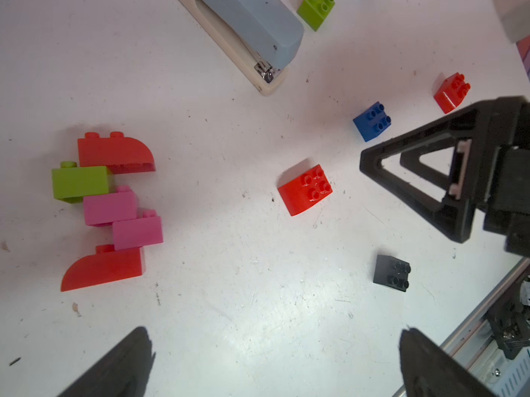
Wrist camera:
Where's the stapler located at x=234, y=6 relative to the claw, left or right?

Left

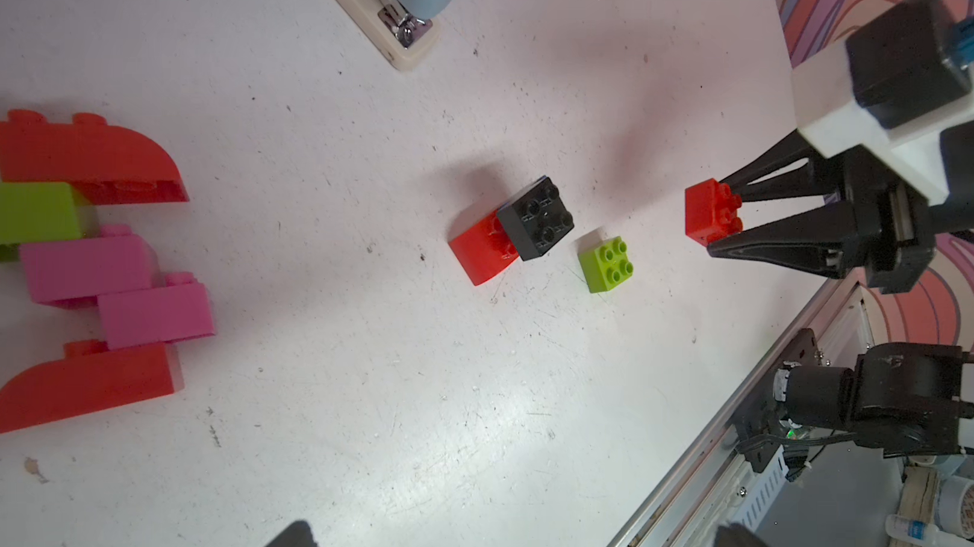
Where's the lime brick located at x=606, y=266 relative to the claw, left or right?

Right

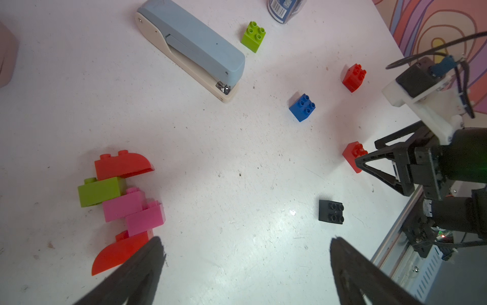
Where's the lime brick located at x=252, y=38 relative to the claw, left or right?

Right

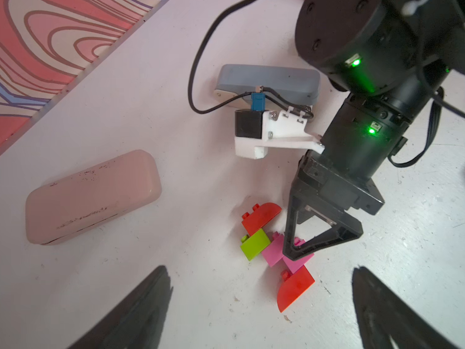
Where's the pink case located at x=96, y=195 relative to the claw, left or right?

Left

